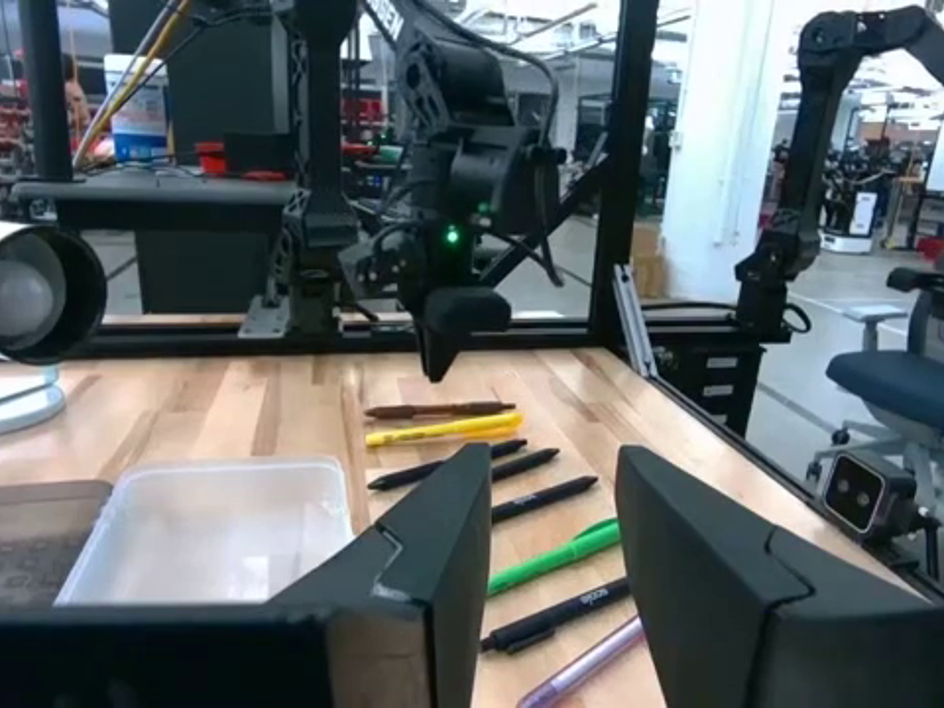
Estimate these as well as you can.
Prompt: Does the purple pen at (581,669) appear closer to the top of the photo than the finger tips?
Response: no

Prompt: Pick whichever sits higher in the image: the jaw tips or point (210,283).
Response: point (210,283)

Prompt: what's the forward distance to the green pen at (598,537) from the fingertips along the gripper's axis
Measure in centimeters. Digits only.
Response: 26.2

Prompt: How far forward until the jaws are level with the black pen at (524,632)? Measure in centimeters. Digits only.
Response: 17.7

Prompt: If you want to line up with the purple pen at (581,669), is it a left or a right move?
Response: right

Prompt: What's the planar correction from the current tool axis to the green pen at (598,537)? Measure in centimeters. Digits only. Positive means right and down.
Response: (5.6, 20.1)

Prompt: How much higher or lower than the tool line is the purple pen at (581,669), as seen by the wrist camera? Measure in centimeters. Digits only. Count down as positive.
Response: 19.9

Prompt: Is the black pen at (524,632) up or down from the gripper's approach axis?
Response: down

